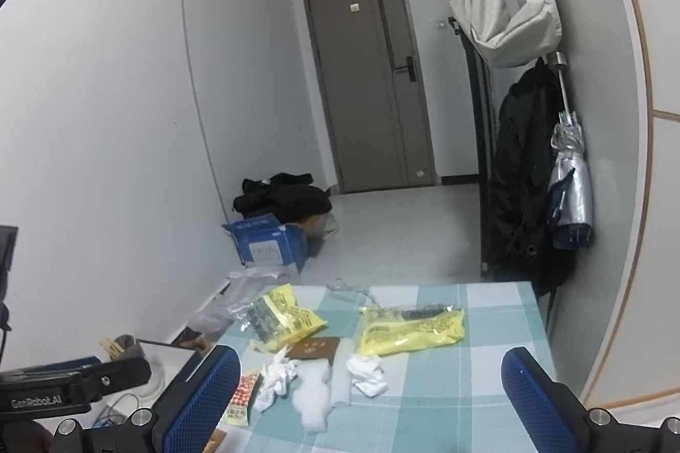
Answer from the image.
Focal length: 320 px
Question: Measure the larger yellow packet at (410, 329) for me, longest side.
Answer: 13 centimetres

Question: How far into the scene is the tissues at (278, 378), counting from the camera?
Answer: 31 centimetres

